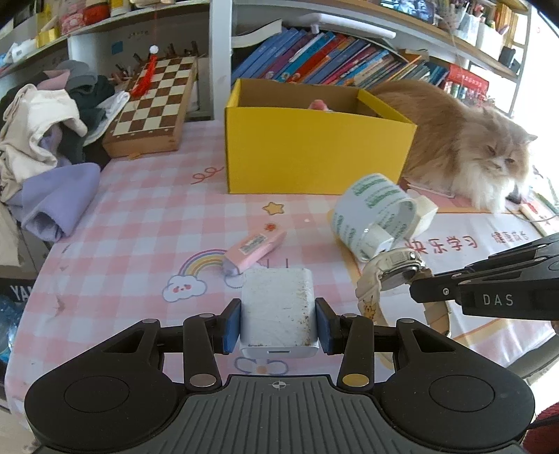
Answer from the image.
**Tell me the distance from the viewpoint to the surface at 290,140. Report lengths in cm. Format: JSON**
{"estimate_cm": 28.9}

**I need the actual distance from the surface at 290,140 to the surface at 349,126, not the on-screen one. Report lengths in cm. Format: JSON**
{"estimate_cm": 7.2}

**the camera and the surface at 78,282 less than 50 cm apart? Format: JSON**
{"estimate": true}

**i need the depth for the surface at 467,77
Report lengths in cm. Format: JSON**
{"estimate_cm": 58.2}

